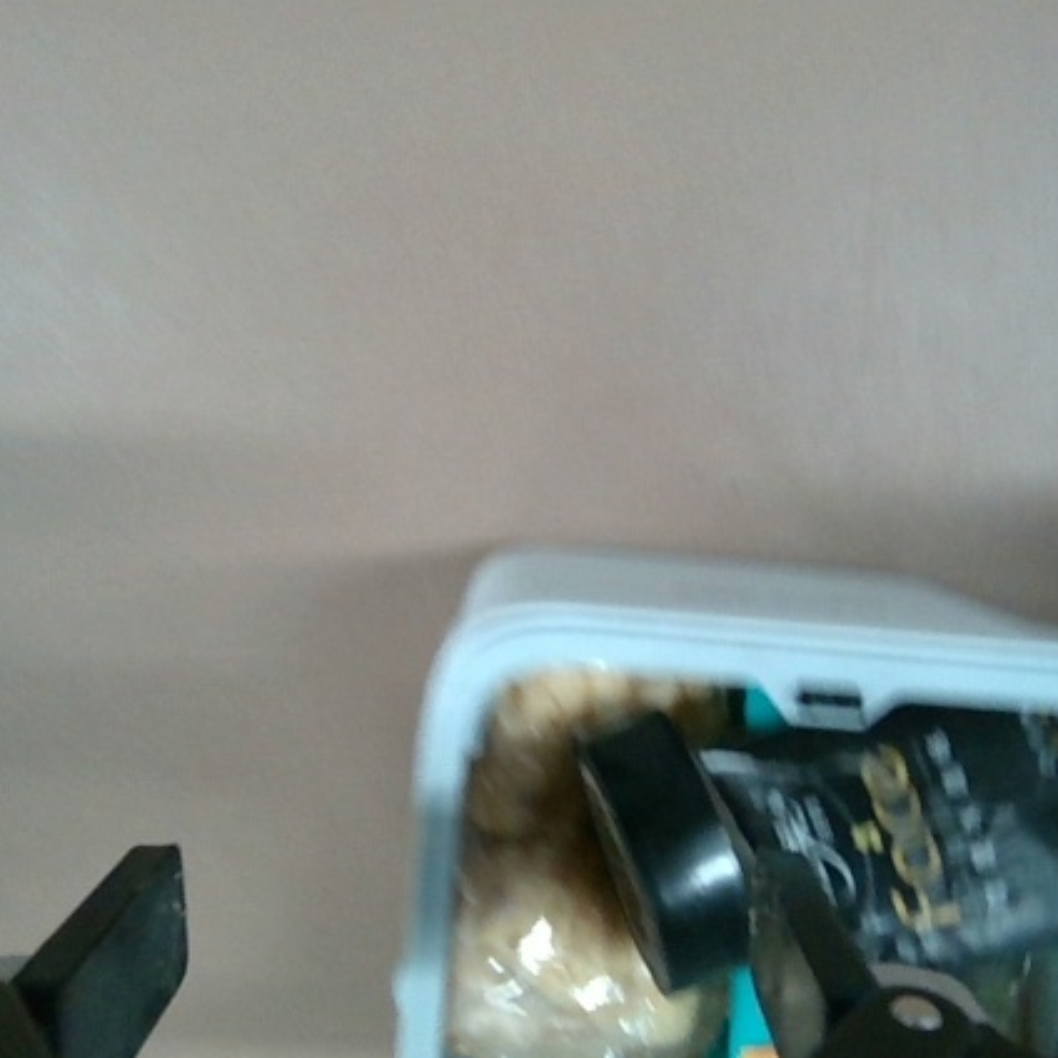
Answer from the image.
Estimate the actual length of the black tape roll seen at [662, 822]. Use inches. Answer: My estimate is 1.9 inches.
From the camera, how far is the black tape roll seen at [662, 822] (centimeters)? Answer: Close to 18.9 centimeters.
